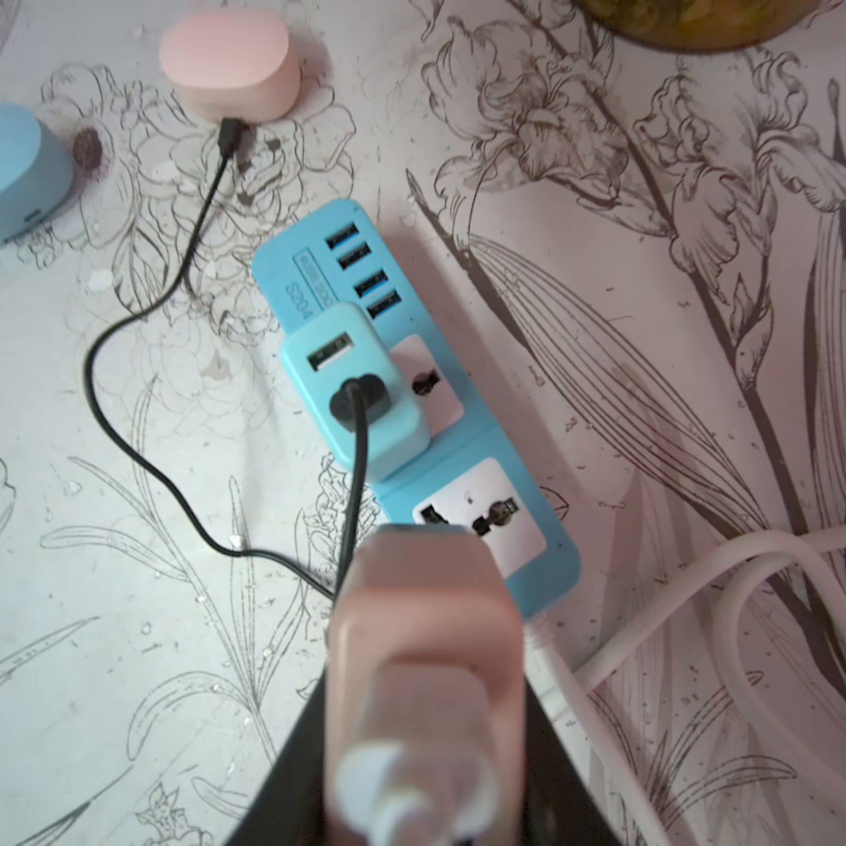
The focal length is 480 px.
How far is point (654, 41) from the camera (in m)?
0.22
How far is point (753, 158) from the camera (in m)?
0.21
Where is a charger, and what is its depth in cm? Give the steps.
Location: (335, 350)
Edges: (313, 417), (398, 369)
Size in pixels = √((398 - 313)² + (417 - 369)²) = 98 px
Actual size ≈ 2.5 cm
Distance = focal length · actual size / size in pixels = 480 · 2.5 / 98 = 12.2 cm
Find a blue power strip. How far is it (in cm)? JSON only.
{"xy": [326, 262], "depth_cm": 17.7}
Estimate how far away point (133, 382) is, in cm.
20.7
